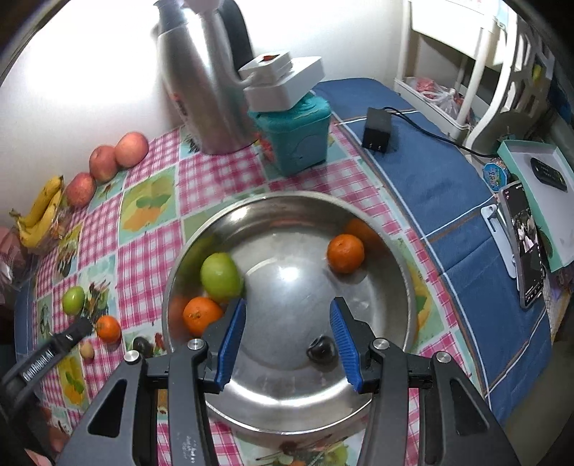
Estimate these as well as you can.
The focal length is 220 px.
Which is further into the scene, the surface at 306,403 or the surface at 378,204?
Answer: surface at 378,204
Ranking the black adapter at 376,131 and the teal box at 298,136 by distance from the camera, which comes out farther?
Answer: black adapter
What's the camera depth reading for the steel bowl at 287,196 (inches)?
Answer: 8.7
Are the camera and the green apple at 221,276 separated by more than 15 in? Reply YES or NO.
Answer: NO.
Please report the distance between the lens and the dark plum at 321,350. Give it in inches.
Answer: 6.7
